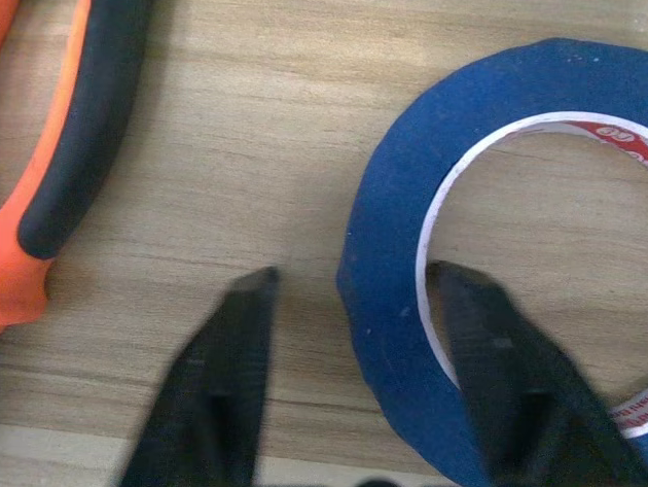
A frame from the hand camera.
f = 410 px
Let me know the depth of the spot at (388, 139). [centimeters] 10.5cm or so.
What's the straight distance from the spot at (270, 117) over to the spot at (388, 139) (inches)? roughly 1.3in
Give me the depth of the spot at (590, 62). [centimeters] 10.1cm.
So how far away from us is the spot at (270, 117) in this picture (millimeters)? Its depth is about 112mm.
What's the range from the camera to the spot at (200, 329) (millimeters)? Estimated at 77mm.
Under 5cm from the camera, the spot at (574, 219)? No
